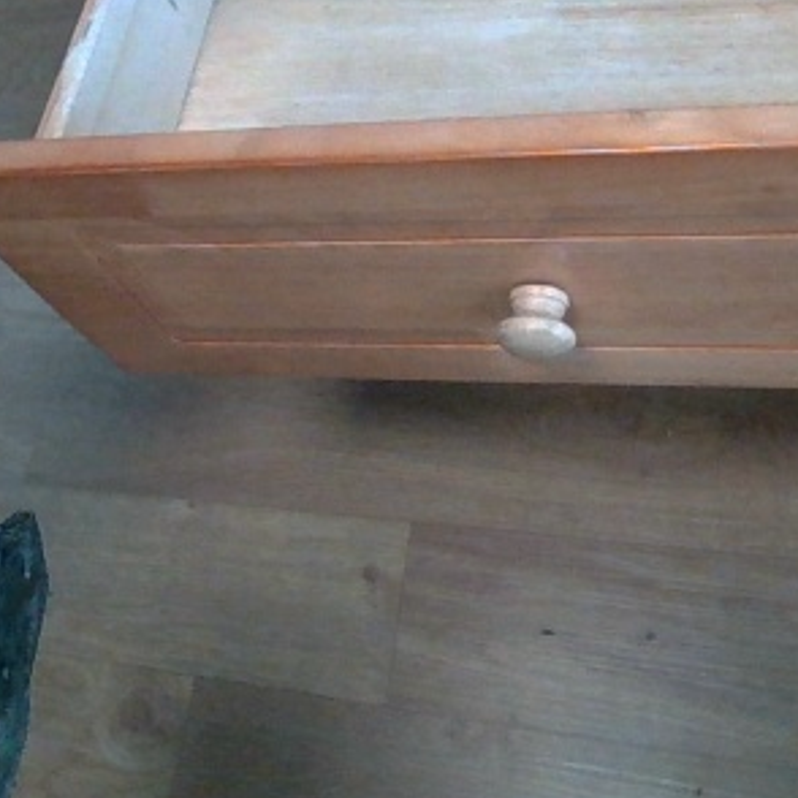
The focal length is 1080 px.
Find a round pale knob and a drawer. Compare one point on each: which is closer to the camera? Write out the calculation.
Round pale knob: at (536, 332), depth ≈ 32.5 cm
Drawer: at (747, 28), depth ≈ 41.3 cm
Depths: 32.5 < 41.3
Answer: round pale knob
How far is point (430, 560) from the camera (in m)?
0.652
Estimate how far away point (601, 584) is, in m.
0.618
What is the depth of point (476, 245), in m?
0.320
